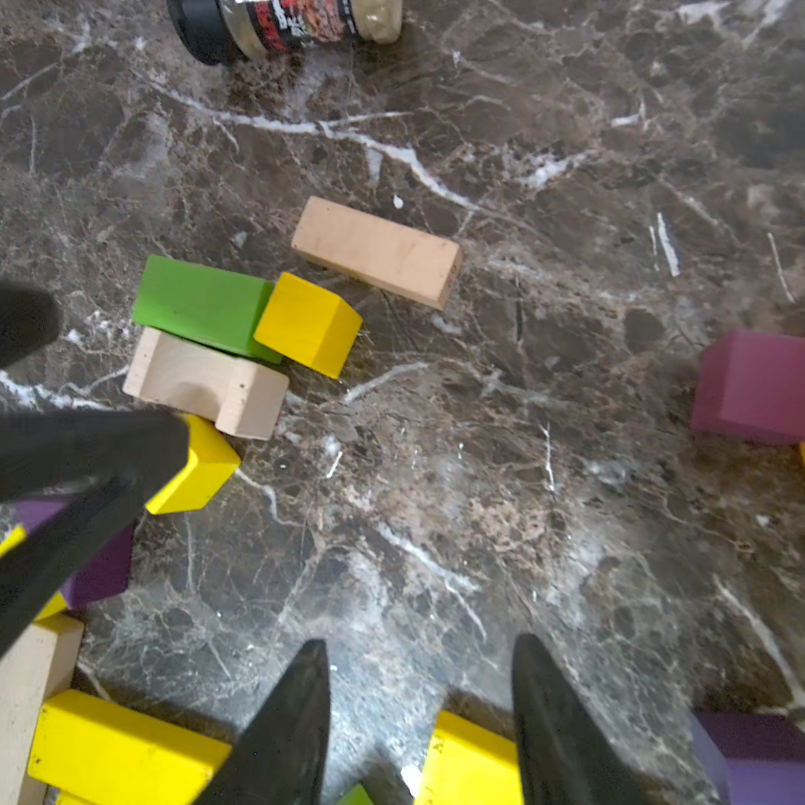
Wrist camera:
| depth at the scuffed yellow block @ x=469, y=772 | 16.5 cm |
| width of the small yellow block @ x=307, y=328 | 3.9 cm |
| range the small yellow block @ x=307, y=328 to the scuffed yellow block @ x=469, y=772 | 16.7 cm |
